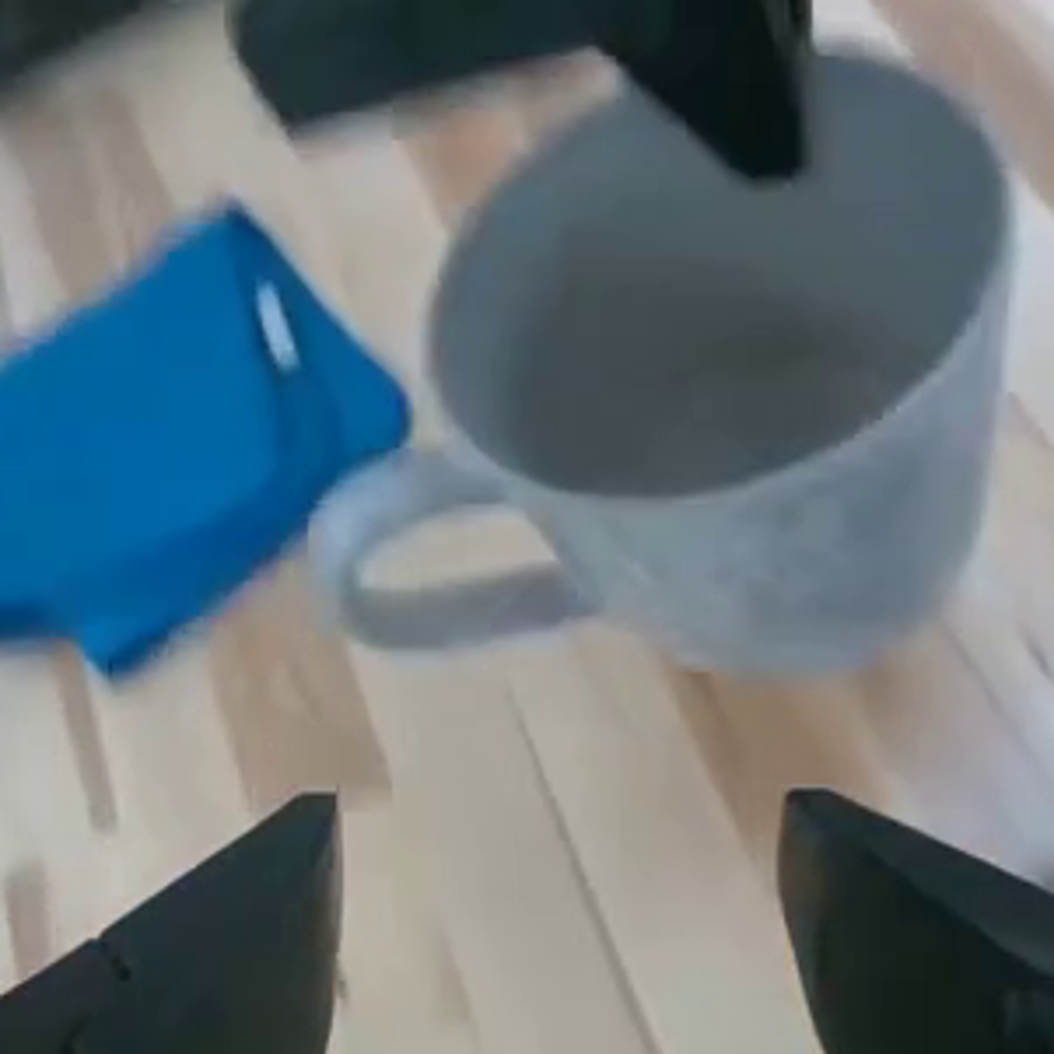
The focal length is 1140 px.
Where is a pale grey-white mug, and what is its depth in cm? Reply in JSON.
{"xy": [716, 337], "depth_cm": 25.6}
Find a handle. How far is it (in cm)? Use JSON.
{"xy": [414, 488], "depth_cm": 20.7}
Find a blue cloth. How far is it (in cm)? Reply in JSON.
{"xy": [148, 453], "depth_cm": 41.0}
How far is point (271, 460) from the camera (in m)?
0.395
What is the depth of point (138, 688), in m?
0.386
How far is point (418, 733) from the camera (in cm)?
35.2
